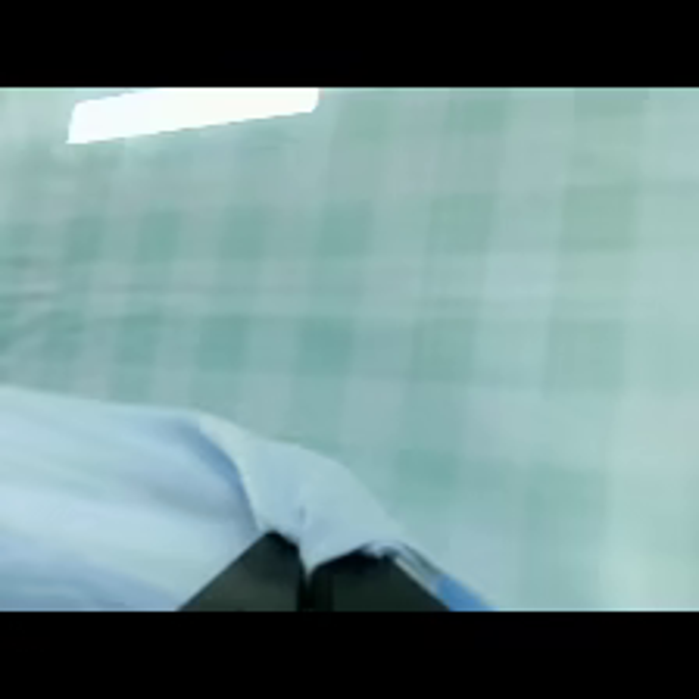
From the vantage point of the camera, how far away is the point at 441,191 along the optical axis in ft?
1.443

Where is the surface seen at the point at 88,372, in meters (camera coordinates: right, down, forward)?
(-0.164, -0.012, 0.548)

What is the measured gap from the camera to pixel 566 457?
0.375 m

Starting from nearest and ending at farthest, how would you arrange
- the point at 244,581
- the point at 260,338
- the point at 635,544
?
the point at 244,581 → the point at 635,544 → the point at 260,338

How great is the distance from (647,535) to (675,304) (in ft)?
0.386

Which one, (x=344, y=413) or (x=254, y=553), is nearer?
(x=254, y=553)

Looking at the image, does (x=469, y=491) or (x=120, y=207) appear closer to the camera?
(x=469, y=491)

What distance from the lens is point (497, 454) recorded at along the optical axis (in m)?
0.392

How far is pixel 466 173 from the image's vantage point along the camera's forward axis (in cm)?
43.4

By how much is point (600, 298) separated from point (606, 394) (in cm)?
5.3

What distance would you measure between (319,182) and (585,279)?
188 mm

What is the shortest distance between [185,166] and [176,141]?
0.98 inches

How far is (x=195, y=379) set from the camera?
0.500 m

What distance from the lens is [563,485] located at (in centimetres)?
37.3

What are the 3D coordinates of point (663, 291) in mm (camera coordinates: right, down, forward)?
(185, -50, 370)

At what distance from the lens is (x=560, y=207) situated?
404 mm

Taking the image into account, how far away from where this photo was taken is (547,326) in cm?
39.3

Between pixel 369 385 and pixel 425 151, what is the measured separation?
15.2 cm

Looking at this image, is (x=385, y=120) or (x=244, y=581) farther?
(x=385, y=120)

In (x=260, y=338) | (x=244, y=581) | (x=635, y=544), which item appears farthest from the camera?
(x=260, y=338)

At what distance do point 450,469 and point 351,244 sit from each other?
0.160m

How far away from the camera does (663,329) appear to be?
36.6 cm

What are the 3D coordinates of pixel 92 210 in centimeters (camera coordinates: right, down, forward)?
(-17.1, -14.4, 58.0)
